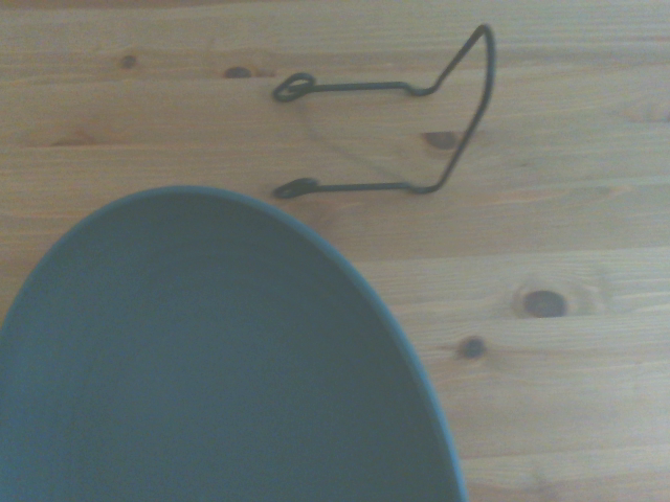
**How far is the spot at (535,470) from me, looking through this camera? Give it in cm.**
43.6 cm

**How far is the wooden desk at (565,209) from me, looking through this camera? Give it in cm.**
46.2 cm

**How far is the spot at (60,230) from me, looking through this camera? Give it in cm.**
43.8 cm

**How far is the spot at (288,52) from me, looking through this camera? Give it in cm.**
46.5 cm

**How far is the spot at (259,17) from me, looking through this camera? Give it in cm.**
46.7 cm

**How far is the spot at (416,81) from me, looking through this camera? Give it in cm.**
46.9 cm

